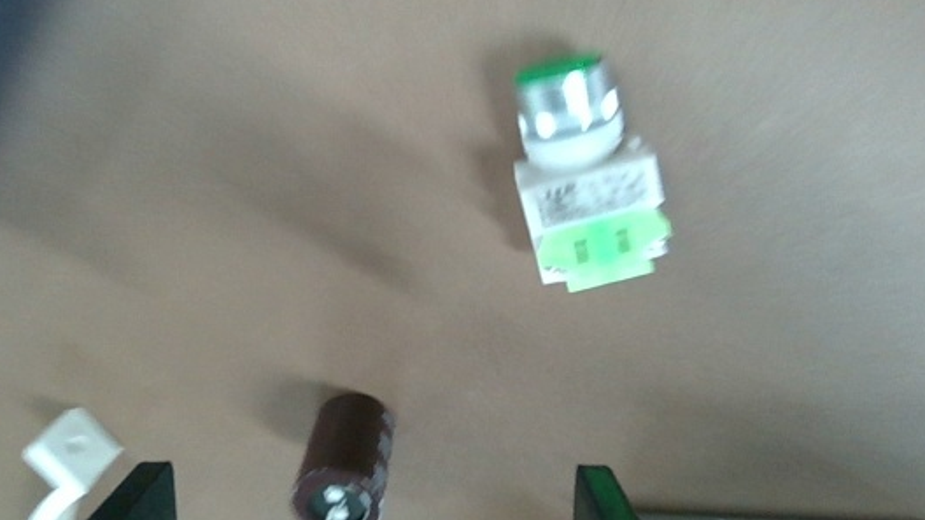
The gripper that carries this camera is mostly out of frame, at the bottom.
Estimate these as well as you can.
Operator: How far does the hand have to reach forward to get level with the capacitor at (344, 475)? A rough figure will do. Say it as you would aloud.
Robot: Five centimetres.
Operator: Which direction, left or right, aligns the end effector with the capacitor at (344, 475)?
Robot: Left.
